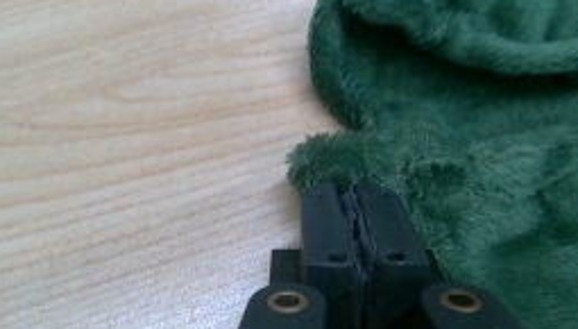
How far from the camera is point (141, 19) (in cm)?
14.1

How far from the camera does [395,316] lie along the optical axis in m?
0.07

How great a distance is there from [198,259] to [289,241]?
21 mm

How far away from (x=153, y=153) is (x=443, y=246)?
0.236ft

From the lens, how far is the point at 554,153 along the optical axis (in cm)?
9.8

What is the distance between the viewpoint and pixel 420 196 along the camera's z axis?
96 mm

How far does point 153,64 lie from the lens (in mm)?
134

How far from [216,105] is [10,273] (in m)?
0.06

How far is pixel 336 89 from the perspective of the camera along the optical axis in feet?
0.41

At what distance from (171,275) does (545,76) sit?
10.2 cm

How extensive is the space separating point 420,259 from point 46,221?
0.08 m

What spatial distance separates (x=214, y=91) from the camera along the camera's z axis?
0.436ft

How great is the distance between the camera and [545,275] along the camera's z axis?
0.285 ft

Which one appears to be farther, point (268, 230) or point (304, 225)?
point (268, 230)

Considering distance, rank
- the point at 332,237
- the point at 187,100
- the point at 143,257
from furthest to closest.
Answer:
the point at 187,100 → the point at 143,257 → the point at 332,237

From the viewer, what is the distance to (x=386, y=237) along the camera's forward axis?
0.08m

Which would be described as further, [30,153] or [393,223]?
[30,153]

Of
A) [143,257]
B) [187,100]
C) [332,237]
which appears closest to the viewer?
[332,237]

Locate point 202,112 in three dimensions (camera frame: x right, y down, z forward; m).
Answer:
(-0.022, -0.013, 0.130)

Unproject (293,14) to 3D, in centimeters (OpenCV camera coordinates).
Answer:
(0.1, -4.4, 14.9)

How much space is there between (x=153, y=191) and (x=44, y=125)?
0.03m

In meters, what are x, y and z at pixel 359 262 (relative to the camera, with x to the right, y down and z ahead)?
(0.011, 0.016, 0.079)

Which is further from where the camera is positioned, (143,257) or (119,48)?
(119,48)
